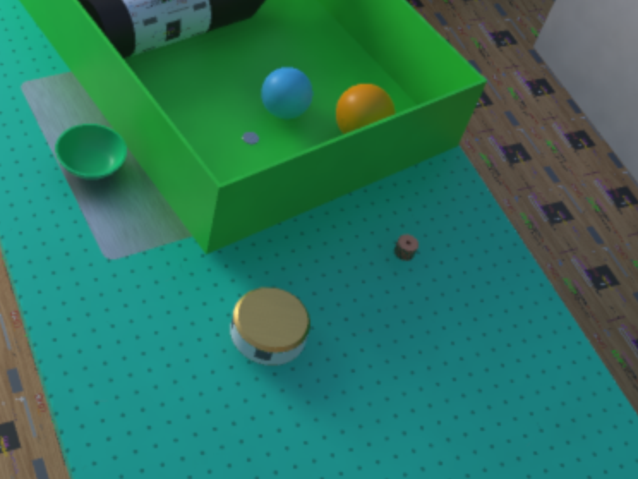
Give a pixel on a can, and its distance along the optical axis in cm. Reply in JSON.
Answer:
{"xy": [270, 327], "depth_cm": 110.8}

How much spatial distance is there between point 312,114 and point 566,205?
120.3 centimetres

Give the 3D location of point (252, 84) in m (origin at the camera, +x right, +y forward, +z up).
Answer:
(-0.089, 1.383, 0.208)

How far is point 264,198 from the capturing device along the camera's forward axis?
3.872 ft

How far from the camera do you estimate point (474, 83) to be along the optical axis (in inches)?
50.87

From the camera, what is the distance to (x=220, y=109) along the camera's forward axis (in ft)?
4.404

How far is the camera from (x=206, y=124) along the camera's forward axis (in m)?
1.320

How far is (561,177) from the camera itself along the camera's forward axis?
2.475m

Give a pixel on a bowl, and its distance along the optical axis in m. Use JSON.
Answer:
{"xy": [91, 150], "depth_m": 1.252}

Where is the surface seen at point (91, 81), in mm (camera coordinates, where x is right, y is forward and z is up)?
(-289, 1289, 201)

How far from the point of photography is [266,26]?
4.798 ft

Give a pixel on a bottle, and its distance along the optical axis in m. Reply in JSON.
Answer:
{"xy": [186, 9], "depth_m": 1.344}

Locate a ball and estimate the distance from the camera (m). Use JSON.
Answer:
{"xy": [287, 93], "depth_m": 1.305}

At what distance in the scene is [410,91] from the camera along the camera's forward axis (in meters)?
1.423

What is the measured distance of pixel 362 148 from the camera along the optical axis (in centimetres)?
123.4
